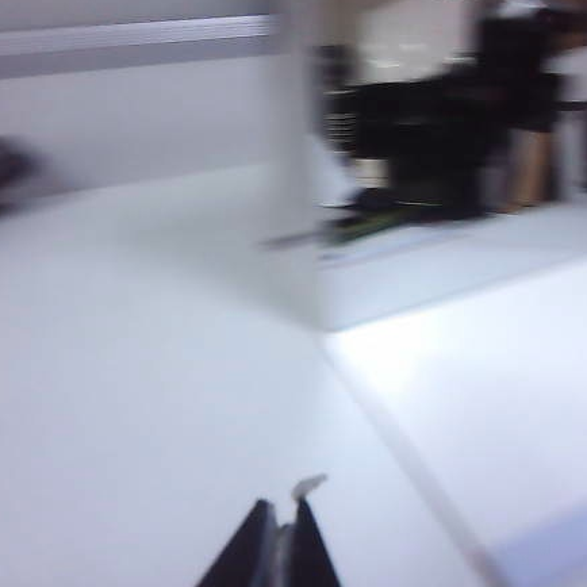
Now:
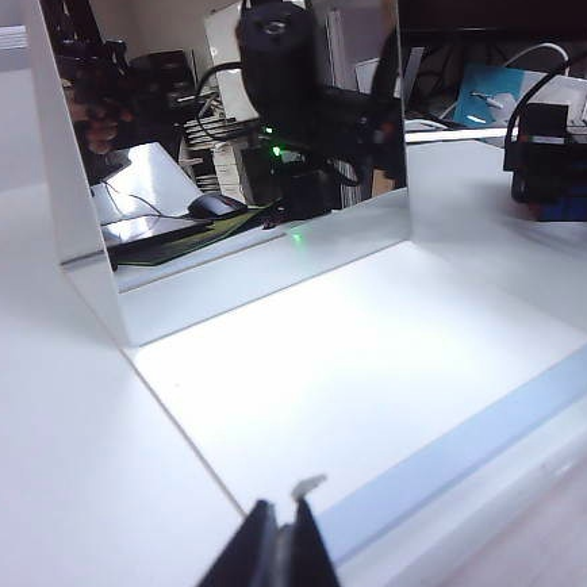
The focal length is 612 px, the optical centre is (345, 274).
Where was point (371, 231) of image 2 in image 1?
[567, 240]
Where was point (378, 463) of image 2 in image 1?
out of view
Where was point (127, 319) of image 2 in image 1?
[326, 305]
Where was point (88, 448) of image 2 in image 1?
[290, 426]
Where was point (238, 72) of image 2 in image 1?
moved
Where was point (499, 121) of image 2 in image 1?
out of view
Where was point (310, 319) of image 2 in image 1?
[501, 326]
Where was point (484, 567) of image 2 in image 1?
out of view
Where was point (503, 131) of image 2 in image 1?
out of view
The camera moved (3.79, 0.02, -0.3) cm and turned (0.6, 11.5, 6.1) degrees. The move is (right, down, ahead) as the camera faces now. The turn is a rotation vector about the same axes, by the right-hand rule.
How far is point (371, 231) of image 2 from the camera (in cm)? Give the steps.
Match in image 1: (567, 240)
Lens distortion: small
Without the rotation = (567, 240) rotated by (-0.6, -11.5, -6.1) degrees = (432, 232)
Disparity in x = 432 - 371 = 61 px
Pixels from centre = 432 - 345 = 87 px
Depth = (focal length * move right - pixels from centre * move ahead) / disparity = (612 * 3.79 - 87 * (-0.3)) / 61 = (2319.48 - (-26.1)) / 61 = 2345.58 / 61 = 38.5 cm
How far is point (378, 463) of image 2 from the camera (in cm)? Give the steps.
Match in image 1: out of view, so can't triangulate
Depth ≈ 24.2 cm
